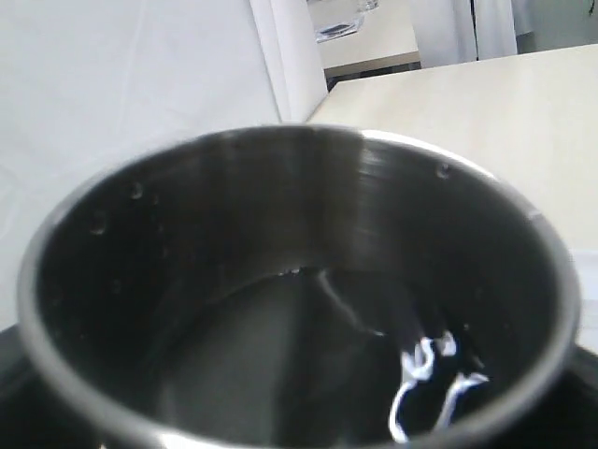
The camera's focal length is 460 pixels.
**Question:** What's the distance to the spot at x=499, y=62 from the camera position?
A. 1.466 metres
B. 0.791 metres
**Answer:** B. 0.791 metres

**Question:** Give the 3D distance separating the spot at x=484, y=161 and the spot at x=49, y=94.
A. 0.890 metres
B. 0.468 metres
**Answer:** B. 0.468 metres

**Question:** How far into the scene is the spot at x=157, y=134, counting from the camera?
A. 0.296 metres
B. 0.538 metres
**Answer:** B. 0.538 metres

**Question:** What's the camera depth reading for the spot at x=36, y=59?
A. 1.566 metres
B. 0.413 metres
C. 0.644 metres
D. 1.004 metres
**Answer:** B. 0.413 metres

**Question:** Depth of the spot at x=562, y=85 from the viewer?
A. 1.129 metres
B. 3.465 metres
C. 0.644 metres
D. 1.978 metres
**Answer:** C. 0.644 metres

